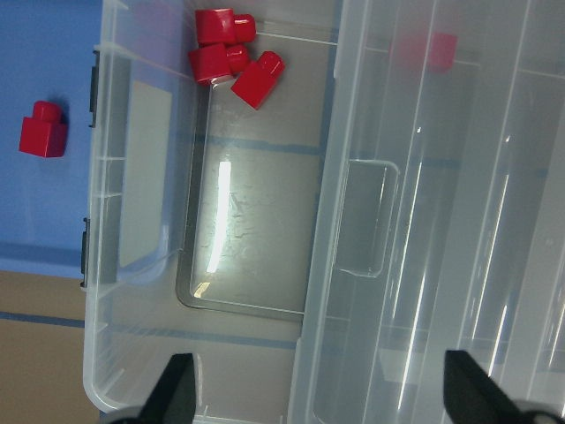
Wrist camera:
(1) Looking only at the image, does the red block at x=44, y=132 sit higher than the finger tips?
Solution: Yes.
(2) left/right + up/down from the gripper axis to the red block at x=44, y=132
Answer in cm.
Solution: 27 cm left; 11 cm up.
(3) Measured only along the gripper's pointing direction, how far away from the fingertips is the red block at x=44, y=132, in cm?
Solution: 28 cm.
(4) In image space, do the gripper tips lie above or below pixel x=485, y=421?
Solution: Above.
